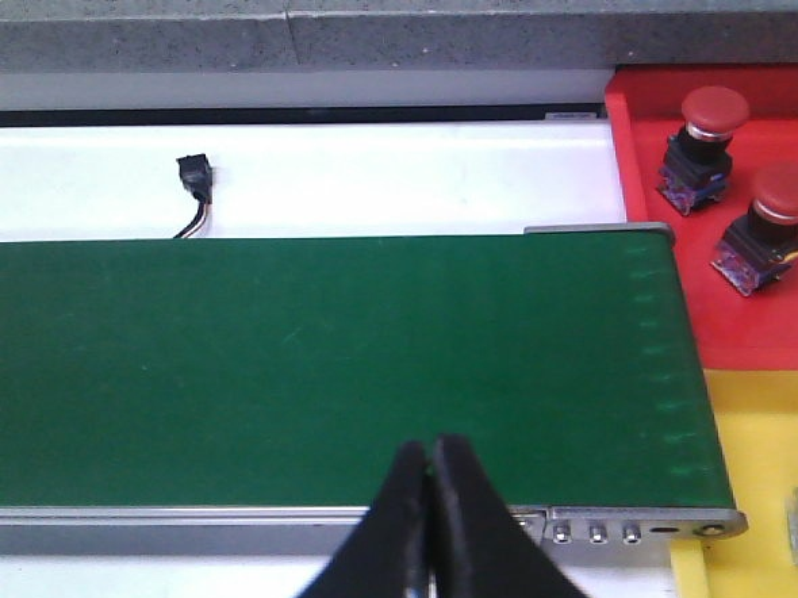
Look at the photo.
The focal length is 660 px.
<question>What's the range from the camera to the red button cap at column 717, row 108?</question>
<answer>That's 15.4in.</answer>
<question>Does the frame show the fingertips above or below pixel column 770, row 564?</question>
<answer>In the frame, the fingertips are above pixel column 770, row 564.</answer>
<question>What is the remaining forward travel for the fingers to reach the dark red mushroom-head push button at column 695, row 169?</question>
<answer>12.8in more.</answer>
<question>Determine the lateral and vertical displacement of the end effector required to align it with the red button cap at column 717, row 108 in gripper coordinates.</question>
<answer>It's 6.4in right and 1.7in up.</answer>
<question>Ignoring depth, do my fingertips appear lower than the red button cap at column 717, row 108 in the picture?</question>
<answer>Yes.</answer>
